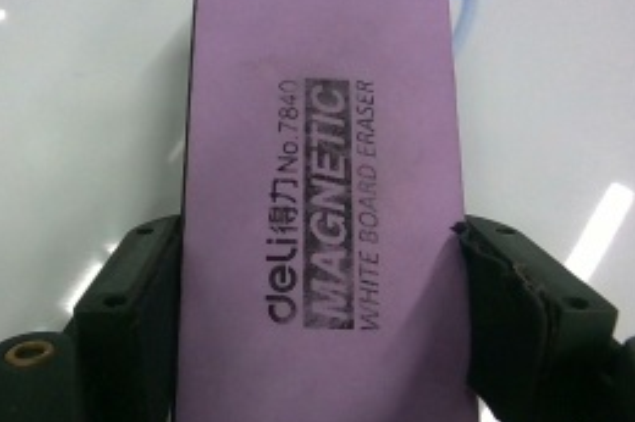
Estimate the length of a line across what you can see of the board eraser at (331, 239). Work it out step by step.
True span ≈ 4.2 cm
Edges: (184, 239), (455, 239)
Span in pixels = 455 − 184 = 271 px
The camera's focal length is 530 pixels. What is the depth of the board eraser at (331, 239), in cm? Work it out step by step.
Depth = focal length × true span / span in pixels = 530 × 4.2 / 271 = 8.2 cm
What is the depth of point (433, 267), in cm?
8.1
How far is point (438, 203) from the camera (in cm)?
8.4
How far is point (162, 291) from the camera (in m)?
0.075
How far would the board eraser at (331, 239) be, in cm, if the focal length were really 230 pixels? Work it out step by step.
Depth = focal length × true span / span in pixels = 230 × 4.2 / 271 = 3.6 cm
